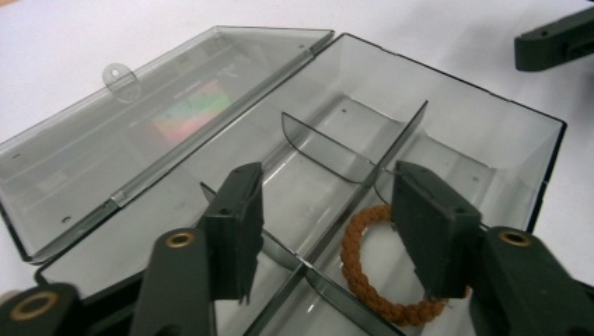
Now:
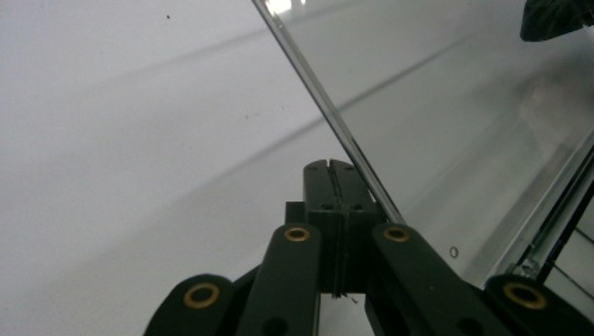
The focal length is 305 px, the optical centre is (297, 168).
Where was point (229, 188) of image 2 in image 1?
out of view
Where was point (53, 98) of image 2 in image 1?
out of view
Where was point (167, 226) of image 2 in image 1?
out of view
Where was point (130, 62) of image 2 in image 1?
out of view
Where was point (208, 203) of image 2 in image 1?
out of view
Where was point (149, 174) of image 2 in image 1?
out of view
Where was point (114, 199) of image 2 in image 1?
out of view
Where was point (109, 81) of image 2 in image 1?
out of view
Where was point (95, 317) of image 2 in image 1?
out of view
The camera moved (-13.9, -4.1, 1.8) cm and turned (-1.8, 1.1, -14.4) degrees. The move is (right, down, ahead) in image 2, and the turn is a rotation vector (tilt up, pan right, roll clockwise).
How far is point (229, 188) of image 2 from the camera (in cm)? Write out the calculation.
Same point in image 1: out of view, so can't triangulate
Depth by eye ≈ 14.0 cm
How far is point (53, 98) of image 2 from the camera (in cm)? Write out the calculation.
Same point in image 1: out of view, so can't triangulate
Depth by eye ≈ 14.9 cm
